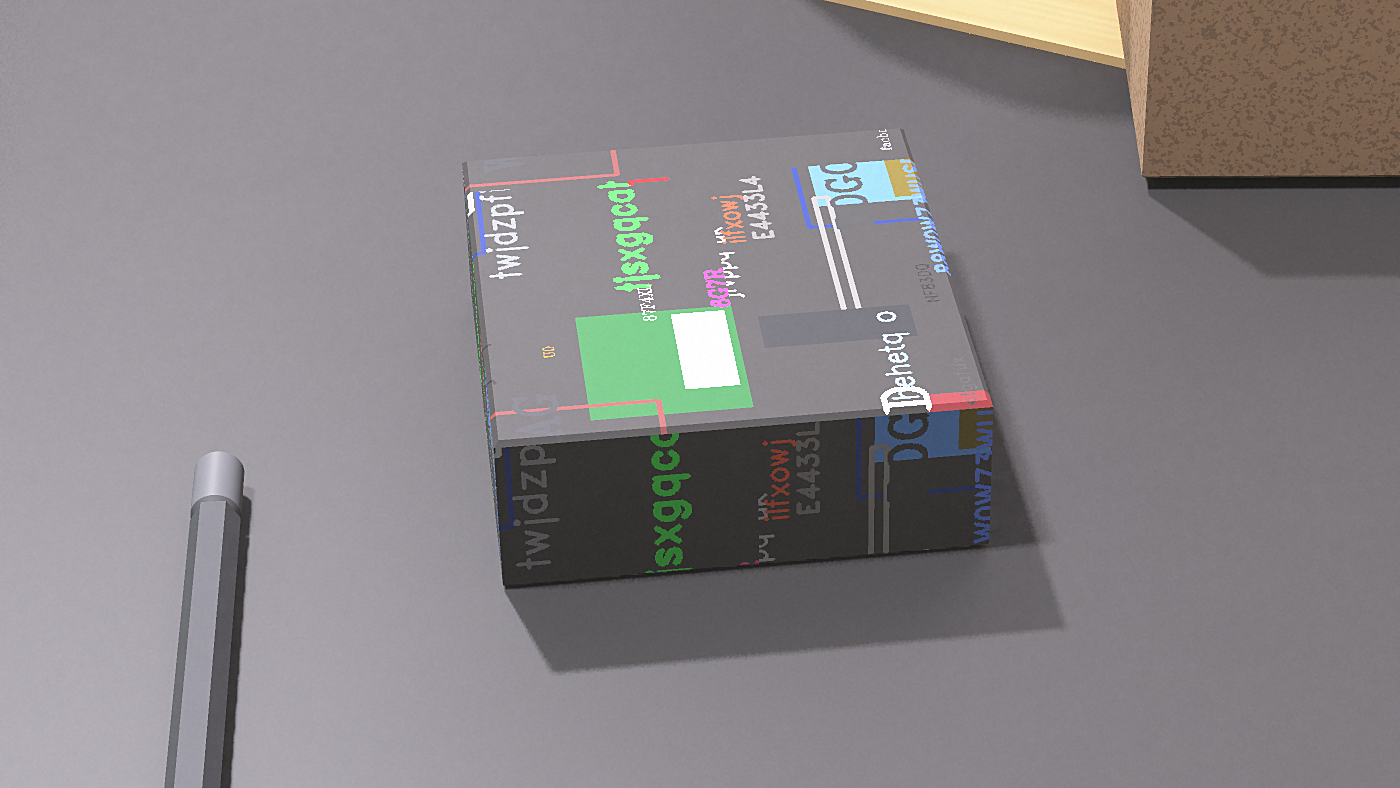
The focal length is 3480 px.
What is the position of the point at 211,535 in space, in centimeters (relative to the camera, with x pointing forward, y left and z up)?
(52.6, 7.4, -2.1)

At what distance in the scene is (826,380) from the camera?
522mm

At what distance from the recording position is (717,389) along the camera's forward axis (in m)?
0.52

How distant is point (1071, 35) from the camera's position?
0.66 meters

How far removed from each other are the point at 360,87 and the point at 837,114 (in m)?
0.09

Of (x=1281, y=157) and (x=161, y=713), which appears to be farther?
(x=1281, y=157)

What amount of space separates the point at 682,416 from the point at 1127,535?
0.239ft

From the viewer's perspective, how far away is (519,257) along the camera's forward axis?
21.77 inches

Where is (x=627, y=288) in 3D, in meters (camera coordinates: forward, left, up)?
(0.545, 0.011, 0.016)

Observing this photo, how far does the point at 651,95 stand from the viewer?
2.132ft

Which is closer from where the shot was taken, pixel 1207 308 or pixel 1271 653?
pixel 1271 653

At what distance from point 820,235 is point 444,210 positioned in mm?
89

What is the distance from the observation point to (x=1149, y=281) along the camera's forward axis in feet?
1.95

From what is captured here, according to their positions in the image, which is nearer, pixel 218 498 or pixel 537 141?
pixel 218 498

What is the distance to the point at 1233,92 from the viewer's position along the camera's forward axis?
1.988 ft

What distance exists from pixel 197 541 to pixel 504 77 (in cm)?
16.0

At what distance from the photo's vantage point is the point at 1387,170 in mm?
614
